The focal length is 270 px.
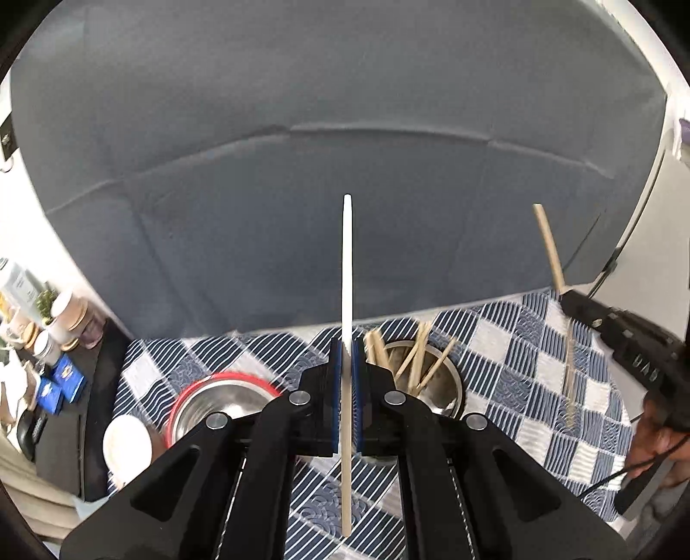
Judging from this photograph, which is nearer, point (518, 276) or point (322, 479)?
point (322, 479)

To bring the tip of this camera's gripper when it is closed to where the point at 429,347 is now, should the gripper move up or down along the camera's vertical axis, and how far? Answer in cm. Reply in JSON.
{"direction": "down", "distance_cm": 2.9}

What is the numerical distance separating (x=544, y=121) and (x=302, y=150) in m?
0.295

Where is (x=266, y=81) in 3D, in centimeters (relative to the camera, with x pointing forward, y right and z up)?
(17.0, -6.5, 16.8)

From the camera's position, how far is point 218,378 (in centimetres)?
31.0

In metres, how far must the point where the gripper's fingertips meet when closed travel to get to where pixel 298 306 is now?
0.267

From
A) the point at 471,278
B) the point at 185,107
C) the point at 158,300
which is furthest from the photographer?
the point at 471,278

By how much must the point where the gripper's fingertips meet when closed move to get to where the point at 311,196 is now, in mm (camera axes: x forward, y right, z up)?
(132, -33, 121)

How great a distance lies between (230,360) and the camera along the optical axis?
388 millimetres

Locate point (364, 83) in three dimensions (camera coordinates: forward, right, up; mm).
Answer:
(184, 18, 172)

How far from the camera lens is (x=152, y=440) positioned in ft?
0.768

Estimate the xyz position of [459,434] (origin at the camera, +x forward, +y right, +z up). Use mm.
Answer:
(61, 33, -44)

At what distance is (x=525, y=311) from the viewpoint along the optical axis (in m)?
0.446

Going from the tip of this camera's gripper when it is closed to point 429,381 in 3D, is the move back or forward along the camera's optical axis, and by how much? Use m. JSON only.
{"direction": "forward", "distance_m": 0.105}

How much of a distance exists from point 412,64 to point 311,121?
10.8 centimetres

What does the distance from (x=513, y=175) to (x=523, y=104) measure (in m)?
0.096

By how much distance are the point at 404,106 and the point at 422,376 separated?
25.9 centimetres

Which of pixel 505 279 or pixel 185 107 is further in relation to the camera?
pixel 505 279

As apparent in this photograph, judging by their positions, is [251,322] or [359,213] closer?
[359,213]

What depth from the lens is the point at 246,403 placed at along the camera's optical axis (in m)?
0.303

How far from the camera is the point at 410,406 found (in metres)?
0.071

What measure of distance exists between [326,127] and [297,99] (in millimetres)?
38

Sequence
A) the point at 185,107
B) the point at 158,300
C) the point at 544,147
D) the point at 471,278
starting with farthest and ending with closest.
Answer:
the point at 471,278 > the point at 158,300 > the point at 544,147 > the point at 185,107

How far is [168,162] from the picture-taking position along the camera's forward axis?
7.90 inches

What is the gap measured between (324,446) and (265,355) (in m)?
0.365

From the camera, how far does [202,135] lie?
192mm

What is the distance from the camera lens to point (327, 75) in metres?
0.175
